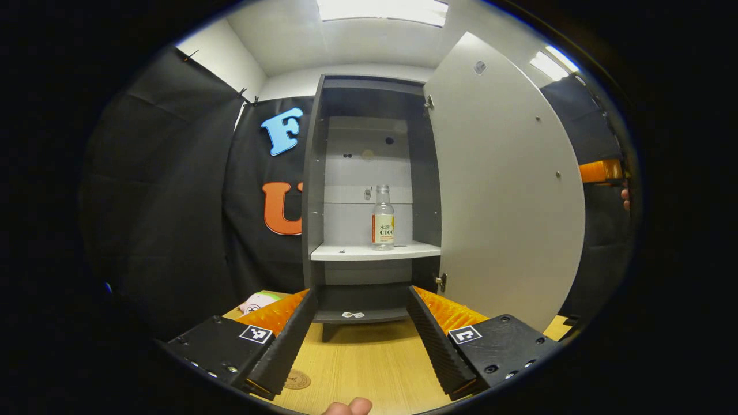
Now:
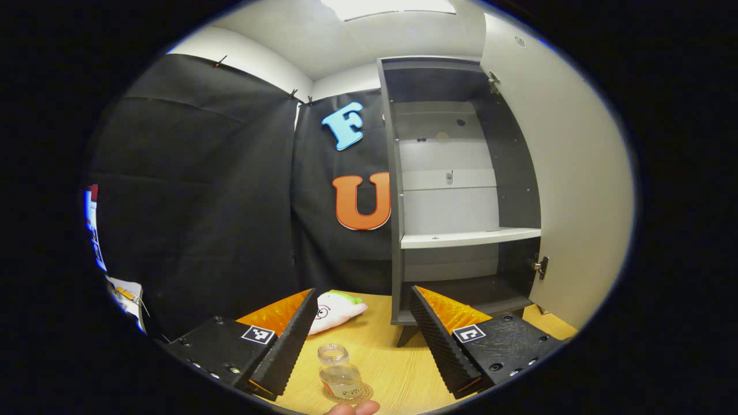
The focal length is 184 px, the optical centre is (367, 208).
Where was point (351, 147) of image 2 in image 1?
[284, 154]
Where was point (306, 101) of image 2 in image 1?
[252, 100]
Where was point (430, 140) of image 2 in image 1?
[355, 156]
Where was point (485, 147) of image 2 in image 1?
[408, 166]
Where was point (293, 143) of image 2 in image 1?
[230, 144]
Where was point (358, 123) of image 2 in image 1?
[295, 130]
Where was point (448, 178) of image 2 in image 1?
[366, 194]
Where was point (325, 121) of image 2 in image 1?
[264, 124]
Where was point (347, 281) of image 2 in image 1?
[275, 282]
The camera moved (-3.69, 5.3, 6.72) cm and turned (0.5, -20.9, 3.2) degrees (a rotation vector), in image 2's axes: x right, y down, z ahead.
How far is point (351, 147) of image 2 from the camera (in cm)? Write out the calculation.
Match in image 1: (284, 154)
Lens distortion: too large to triangulate
Depth by eye ≈ 89.3 cm
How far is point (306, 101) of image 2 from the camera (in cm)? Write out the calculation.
Match in image 1: (252, 100)
Lens distortion: too large to triangulate
Depth by eye ≈ 101.3 cm
